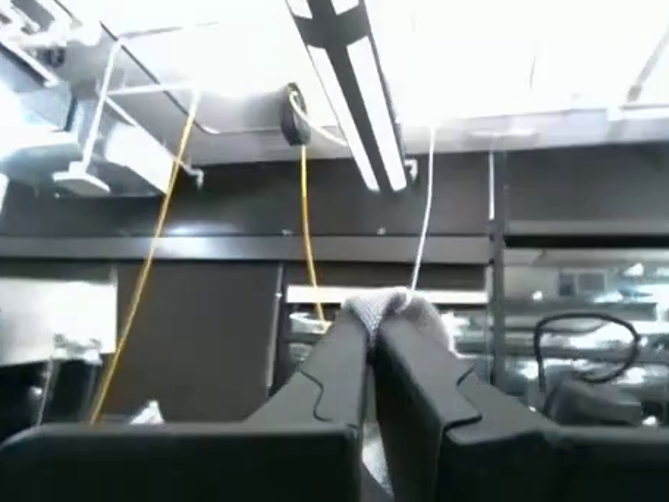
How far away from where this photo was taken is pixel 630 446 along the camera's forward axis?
0.034m

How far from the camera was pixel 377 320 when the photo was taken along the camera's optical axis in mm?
97

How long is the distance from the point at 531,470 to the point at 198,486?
2.7cm

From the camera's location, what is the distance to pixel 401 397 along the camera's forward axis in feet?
0.261

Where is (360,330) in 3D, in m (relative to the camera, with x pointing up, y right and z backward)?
(-0.016, 0.005, -0.093)

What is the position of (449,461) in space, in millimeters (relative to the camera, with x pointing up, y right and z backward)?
(-26, 14, -58)

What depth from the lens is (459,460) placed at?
0.055 m

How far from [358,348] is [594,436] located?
51 mm

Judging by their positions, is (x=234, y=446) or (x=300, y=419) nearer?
(x=234, y=446)

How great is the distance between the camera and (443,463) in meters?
0.060

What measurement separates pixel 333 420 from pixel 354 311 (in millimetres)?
44

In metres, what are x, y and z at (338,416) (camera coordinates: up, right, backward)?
(-0.021, 0.000, -0.060)

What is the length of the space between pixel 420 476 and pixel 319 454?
0.043 meters

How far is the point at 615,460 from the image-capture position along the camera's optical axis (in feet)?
0.113

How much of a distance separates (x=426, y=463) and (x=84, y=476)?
47 millimetres

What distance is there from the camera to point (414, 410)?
7.2 cm

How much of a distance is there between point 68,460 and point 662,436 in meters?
0.044

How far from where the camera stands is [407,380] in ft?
0.247

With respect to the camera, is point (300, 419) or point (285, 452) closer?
point (285, 452)

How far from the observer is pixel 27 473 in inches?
1.37
